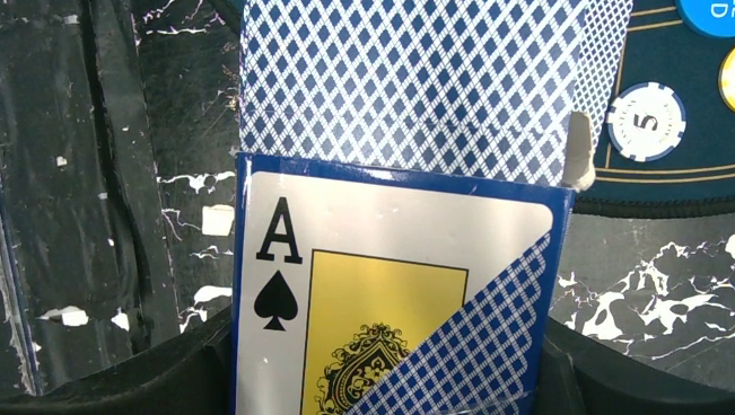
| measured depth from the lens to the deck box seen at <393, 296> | 3.7 inches |
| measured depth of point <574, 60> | 3.5 inches |
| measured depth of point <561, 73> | 3.5 inches |
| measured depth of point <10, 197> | 11.3 inches |
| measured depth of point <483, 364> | 3.7 inches |
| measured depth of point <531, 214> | 3.5 inches |
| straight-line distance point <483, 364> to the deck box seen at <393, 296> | 0.9 inches |
